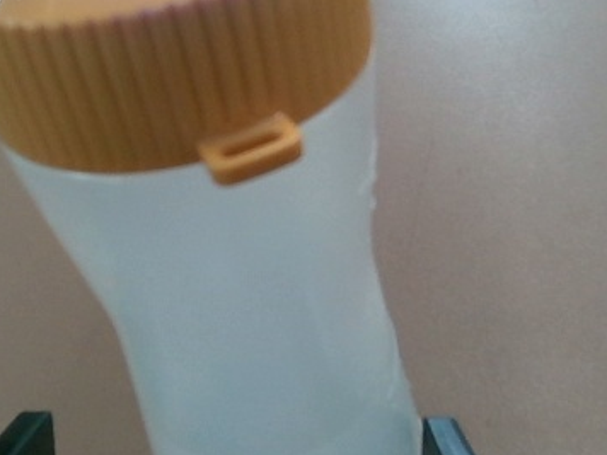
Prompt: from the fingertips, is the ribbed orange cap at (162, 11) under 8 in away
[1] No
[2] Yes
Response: 2

